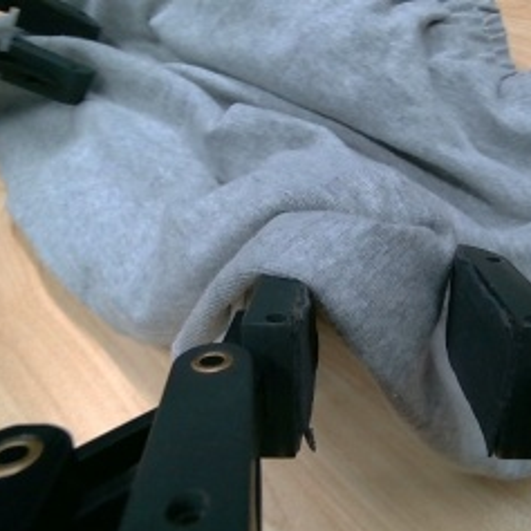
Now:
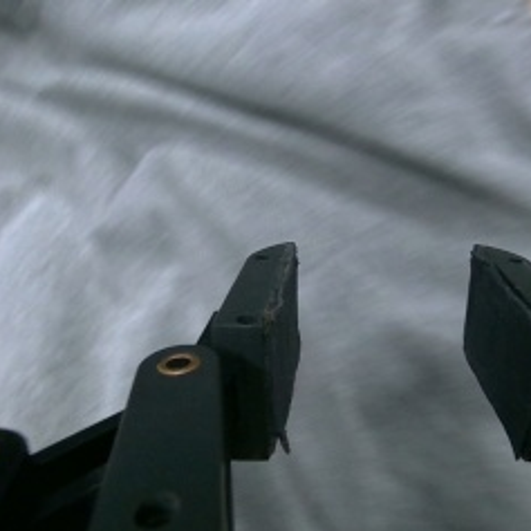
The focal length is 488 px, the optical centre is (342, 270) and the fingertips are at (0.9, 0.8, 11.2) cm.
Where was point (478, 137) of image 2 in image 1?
[453, 137]
